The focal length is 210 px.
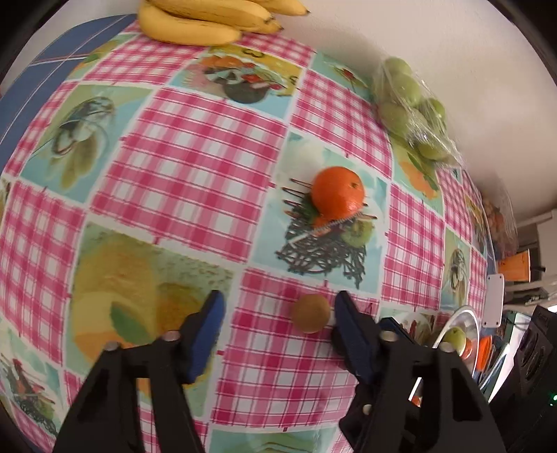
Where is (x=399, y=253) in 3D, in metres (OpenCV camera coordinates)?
(0.123, 0.014, 0.192)

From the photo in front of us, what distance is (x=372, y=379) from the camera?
63 millimetres

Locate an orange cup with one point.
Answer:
(515, 266)

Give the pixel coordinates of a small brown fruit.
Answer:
[310, 313]

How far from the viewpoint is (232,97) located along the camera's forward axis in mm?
158

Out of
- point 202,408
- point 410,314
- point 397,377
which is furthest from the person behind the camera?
point 410,314

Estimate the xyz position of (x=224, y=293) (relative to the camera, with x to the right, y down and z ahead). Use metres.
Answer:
(-0.035, 0.035, 0.132)

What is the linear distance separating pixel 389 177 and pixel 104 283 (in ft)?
0.898

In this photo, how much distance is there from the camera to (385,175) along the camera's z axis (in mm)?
203

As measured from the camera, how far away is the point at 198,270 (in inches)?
5.10

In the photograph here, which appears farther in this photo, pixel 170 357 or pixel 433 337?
pixel 433 337

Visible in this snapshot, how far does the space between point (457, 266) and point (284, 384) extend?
0.297 m

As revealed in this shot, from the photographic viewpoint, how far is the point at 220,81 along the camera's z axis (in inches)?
6.18

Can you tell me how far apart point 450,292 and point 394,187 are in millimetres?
179

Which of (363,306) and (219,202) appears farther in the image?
(363,306)

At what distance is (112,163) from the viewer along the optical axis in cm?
11.7

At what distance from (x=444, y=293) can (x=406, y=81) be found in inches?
10.82

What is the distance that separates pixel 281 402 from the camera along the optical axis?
0.129 meters

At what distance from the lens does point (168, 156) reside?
133 millimetres
